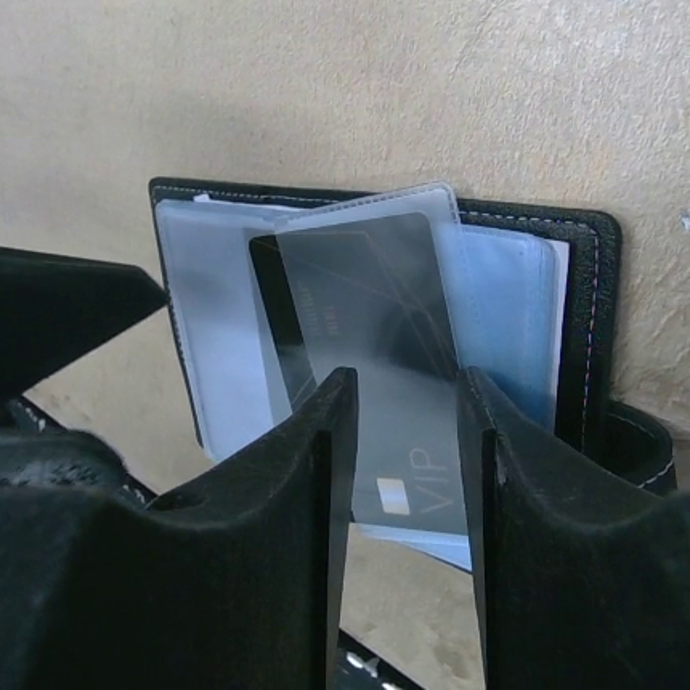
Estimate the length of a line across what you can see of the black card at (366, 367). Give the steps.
True size ≈ 8.3 cm
Opposite edges: (338, 226), (398, 524)
Size in the image = √((398 − 338)² + (524 − 226)²) = 304 px
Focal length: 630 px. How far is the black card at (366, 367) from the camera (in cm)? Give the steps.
Distance = focal length × true size / size in the image = 630 × 8.3 / 304 = 17.2 cm
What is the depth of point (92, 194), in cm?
24.3
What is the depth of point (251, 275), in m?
0.179
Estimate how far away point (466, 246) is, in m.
0.138
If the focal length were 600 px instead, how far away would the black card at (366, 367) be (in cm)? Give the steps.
Distance = focal length × true size / size in the image = 600 × 8.3 / 304 = 16.4 cm
